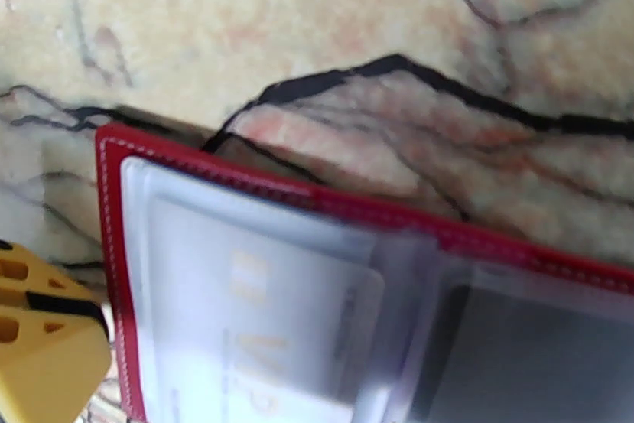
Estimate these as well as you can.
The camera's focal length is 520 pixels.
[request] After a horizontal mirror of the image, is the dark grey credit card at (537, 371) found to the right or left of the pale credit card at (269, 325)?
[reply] left
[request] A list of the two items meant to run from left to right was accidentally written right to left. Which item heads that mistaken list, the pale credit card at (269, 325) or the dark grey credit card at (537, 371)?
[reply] the dark grey credit card
